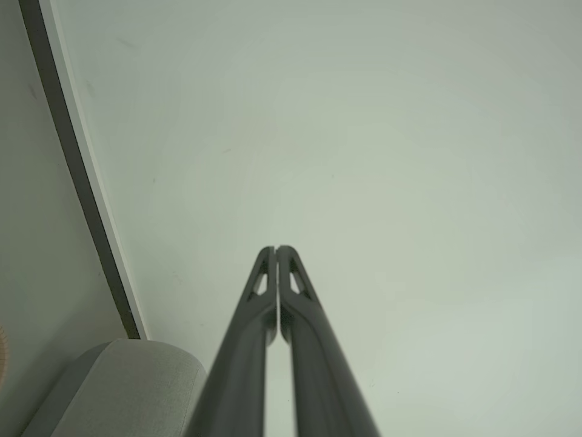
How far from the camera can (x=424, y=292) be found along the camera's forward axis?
2.787 feet

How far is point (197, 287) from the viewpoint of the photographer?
0.829 m

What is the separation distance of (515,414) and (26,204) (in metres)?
1.737

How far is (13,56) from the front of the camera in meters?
0.497

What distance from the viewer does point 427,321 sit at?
902 millimetres

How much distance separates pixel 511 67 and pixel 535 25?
0.075 metres

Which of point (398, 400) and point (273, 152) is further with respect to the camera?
point (398, 400)

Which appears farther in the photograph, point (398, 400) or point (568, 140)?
point (398, 400)

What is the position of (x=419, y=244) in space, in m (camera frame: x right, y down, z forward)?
(0.327, 0.066, 0.775)

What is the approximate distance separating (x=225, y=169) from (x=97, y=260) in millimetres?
452

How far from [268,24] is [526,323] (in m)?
1.080

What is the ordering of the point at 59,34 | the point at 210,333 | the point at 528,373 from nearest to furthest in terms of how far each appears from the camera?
the point at 59,34, the point at 210,333, the point at 528,373

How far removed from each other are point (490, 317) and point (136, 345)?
98.6cm

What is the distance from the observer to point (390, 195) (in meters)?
0.711

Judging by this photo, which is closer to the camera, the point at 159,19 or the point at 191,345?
the point at 159,19

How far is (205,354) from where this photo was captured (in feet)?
3.150

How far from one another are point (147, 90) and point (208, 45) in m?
0.155

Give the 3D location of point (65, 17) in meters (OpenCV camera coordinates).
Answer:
(-0.422, -0.379, 0.520)

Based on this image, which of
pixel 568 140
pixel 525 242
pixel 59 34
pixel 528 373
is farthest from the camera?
pixel 528 373

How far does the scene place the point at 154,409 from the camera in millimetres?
526

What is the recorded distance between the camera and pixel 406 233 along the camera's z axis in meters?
0.759

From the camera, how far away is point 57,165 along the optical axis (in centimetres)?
61.7

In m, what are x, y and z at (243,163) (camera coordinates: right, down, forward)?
(-0.108, -0.124, 0.666)
